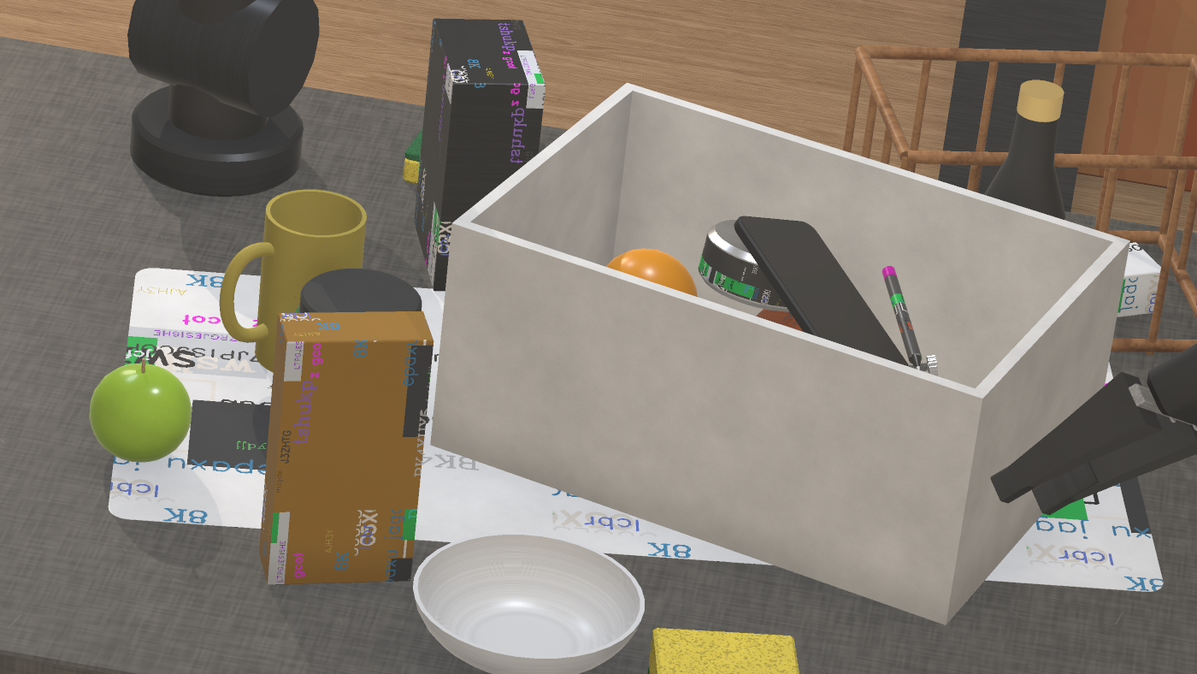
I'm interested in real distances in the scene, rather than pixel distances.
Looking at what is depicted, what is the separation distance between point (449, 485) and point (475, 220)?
0.179 m

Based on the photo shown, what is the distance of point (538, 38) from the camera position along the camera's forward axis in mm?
5332

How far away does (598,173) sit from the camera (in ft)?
10.846

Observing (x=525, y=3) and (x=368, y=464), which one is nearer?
(x=368, y=464)

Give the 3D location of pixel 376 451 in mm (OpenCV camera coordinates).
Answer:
(-140, 72, 2996)

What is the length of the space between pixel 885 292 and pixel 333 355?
497mm

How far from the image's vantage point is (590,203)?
3310 mm

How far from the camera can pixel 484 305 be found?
313.5cm

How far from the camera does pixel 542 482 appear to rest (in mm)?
3172

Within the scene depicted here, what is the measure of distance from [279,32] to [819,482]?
0.616 m

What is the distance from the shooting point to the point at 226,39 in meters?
3.427

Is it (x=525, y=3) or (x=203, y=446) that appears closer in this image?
(x=203, y=446)

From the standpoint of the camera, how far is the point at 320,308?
3.157 metres

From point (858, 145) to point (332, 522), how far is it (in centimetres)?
223.5

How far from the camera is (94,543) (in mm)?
3053

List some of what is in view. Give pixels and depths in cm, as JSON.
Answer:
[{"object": "pen", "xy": [902, 316], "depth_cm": 315.7}, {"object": "bowl", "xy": [527, 603], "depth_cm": 303.2}]

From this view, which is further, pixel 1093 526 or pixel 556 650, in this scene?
pixel 1093 526

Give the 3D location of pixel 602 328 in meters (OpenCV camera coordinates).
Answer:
(0.003, -0.006, 3.099)
